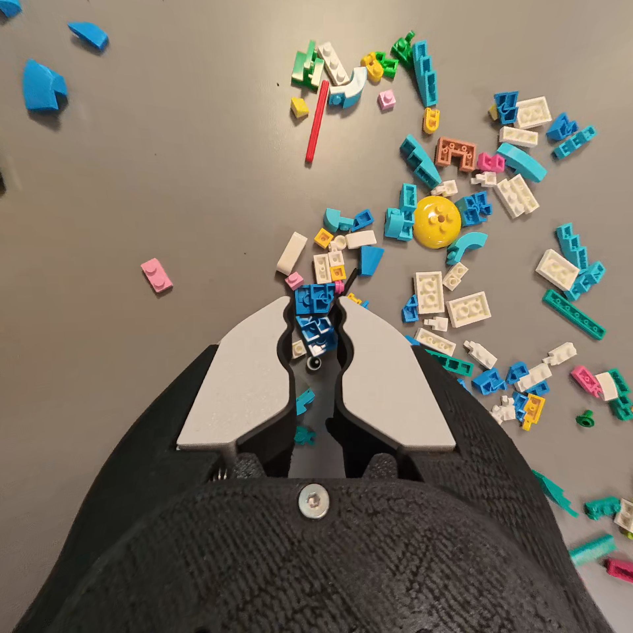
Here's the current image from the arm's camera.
**Judging by depth only, is the point at (512,366) nearer to the viewer than the point at (175,107)? Reply YES or NO.**
NO

**Is the point at (117,162) less than 70 mm from the camera? Reply YES or NO.**
NO

**How far from the camera would you say the point at (71,165) is in millimeters?**
approx. 135 mm

